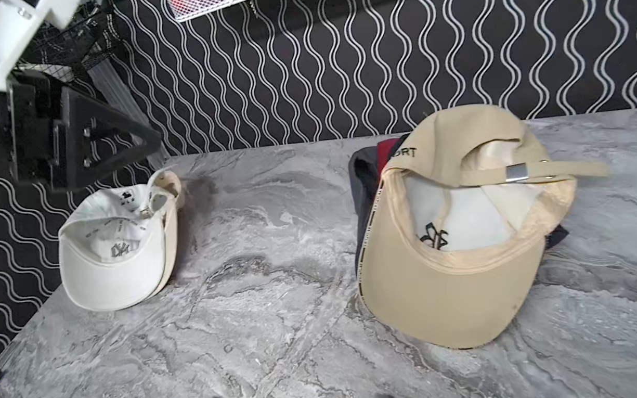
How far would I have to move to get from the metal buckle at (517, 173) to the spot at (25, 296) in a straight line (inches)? The distance is about 36.3 in.
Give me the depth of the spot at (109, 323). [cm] It's roughly 57.1 cm from the lens.
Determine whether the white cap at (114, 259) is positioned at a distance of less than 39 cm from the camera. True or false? false
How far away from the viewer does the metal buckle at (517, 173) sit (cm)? About 40.6 cm from the camera.
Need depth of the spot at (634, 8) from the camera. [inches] 20.1 in, roughly.
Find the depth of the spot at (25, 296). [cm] Somewhere near 70.1 cm.
